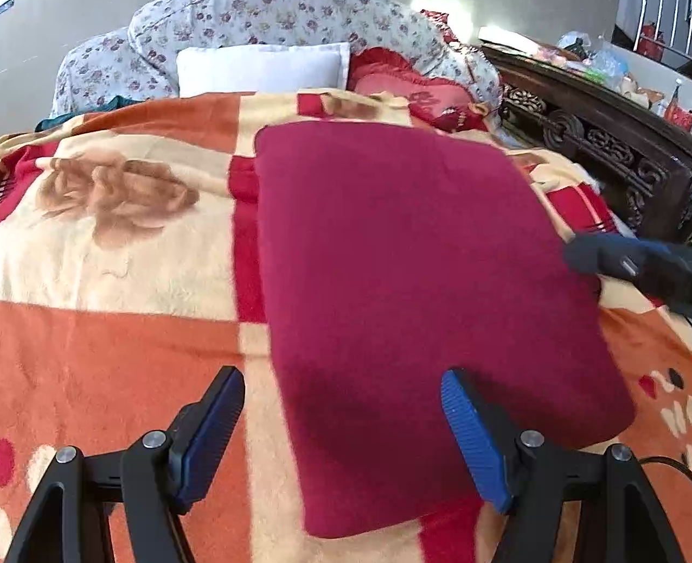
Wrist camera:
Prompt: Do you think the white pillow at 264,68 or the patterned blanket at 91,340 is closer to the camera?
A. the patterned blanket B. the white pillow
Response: A.

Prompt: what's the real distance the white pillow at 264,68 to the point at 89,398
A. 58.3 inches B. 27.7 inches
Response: B.

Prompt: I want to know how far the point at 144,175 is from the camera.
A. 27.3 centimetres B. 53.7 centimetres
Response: A.

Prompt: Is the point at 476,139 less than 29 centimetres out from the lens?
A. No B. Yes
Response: A.

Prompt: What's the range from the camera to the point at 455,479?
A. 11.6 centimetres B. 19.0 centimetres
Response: A.

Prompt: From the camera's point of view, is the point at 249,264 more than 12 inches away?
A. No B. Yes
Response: A.

